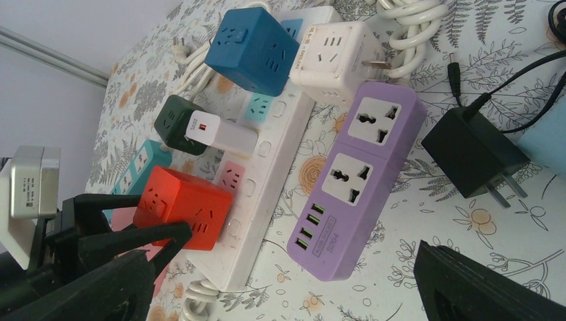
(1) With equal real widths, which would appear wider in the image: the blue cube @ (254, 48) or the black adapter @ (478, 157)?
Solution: the black adapter
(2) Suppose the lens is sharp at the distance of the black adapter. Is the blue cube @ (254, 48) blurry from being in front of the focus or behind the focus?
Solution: behind the focus
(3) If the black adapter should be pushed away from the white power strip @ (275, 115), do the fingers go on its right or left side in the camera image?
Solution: left
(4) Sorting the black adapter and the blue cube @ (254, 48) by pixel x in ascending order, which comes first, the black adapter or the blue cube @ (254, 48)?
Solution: the blue cube
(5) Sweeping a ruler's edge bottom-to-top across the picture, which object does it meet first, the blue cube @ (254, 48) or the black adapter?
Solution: the black adapter
